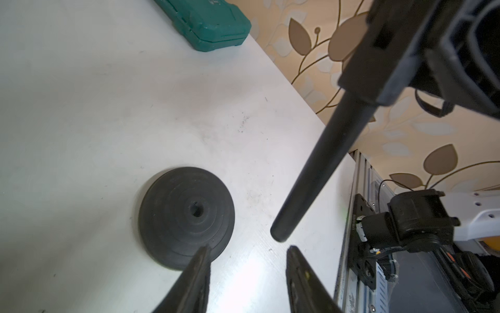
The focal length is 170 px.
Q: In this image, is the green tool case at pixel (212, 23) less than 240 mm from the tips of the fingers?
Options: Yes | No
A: No
